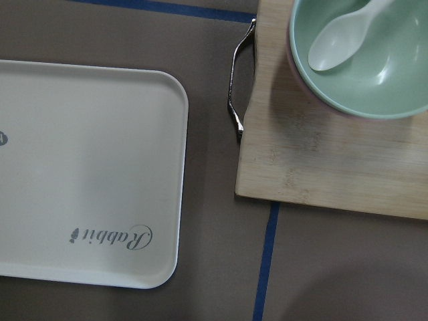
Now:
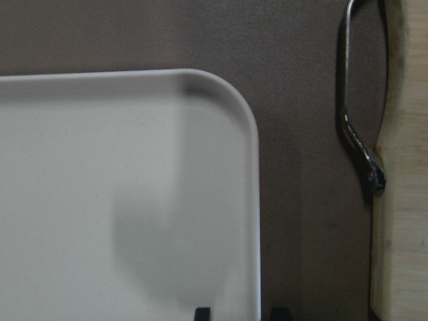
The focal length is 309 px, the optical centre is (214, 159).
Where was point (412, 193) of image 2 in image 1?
[253, 137]
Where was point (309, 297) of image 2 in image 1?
[207, 184]
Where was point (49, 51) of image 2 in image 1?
[88, 52]
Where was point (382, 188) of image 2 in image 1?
[241, 134]
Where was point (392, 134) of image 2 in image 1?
[248, 111]
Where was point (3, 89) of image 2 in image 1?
[62, 69]
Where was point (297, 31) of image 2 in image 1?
[212, 58]
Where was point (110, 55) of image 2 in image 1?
[120, 58]
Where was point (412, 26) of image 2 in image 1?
[260, 63]
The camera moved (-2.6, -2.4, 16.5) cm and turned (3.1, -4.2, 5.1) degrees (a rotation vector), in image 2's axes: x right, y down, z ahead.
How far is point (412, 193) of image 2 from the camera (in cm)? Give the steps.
Match in image 1: (253, 137)
Lens distortion: small
With the camera's turn undone = (253, 137) rotated by (-3.1, 4.2, -5.1) degrees = (275, 149)
Shift in x = 275 - 412 = -137 px
Pixels from centre = 275 - 214 = 61 px
Depth = (focal length · move right - pixels from centre · move ahead) / shift = (309 · (-2.6) - 61 · 16.5) / (-137) = (-803.4 - 1006.5) / (-137) = -1809.9 / (-137) = 13.2 cm
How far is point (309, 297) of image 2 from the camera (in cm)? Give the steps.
Match in image 1: (207, 184)
Lens distortion: small
With the camera's turn undone = (207, 184) rotated by (-3.1, 4.2, -5.1) degrees = (233, 200)
Shift in y = 200 - 297 = -97 px
Pixels from centre = 200 - 159 = 41 px
Depth = (focal length · move down - pixels from centre · move ahead) / shift = (309 · (-2.4) - 41 · 16.5) / (-97) = (-741.6 - 676.5) / (-97) = -1418.1 / (-97) = 14.6 cm
